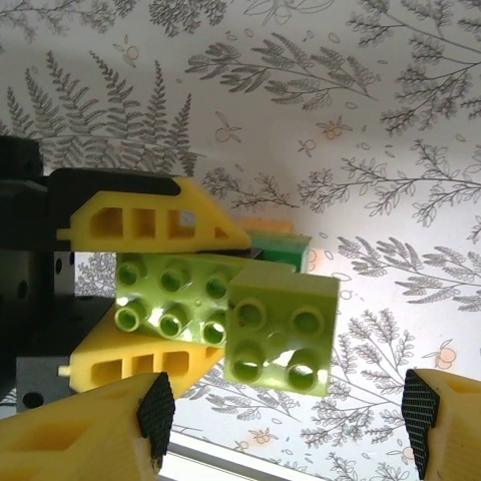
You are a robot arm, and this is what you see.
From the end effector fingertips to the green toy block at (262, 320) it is 0.022 meters.
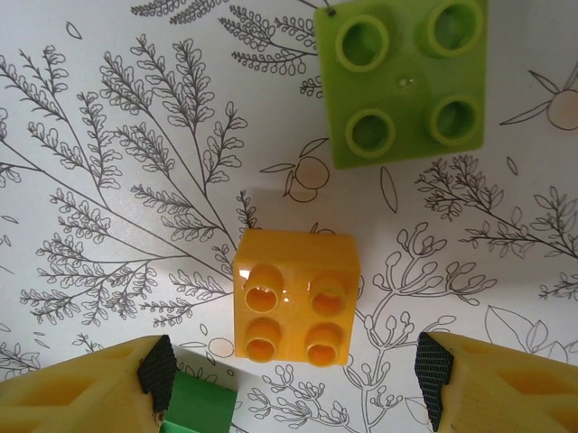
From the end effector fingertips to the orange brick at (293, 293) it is 0.017 meters.
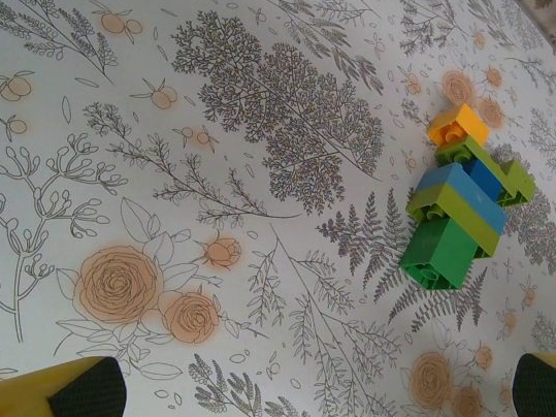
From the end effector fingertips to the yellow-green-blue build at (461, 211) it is 0.218 meters.
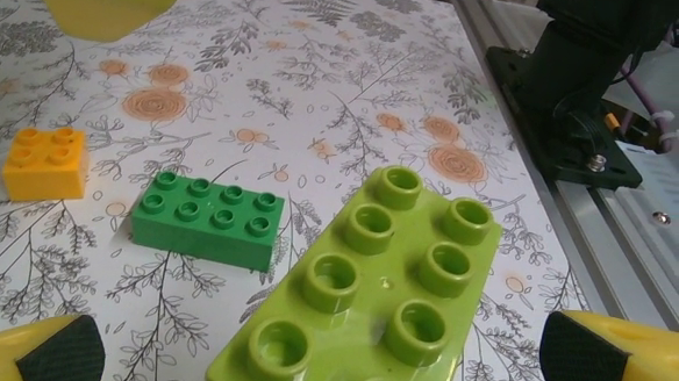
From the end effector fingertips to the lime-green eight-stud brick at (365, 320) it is 0.022 meters.
